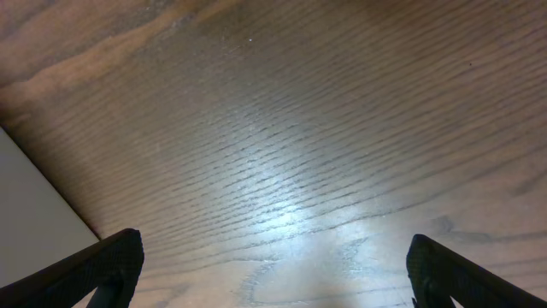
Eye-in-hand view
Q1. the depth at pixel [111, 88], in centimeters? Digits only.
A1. 18.2

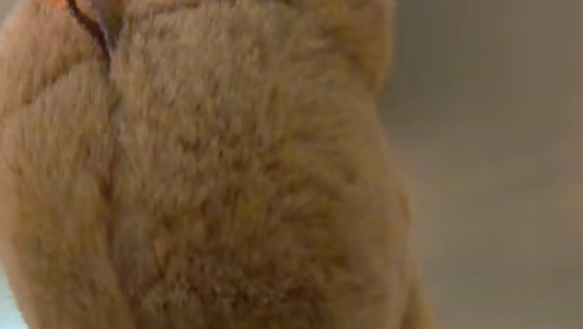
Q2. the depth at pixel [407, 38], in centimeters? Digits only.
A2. 29.0

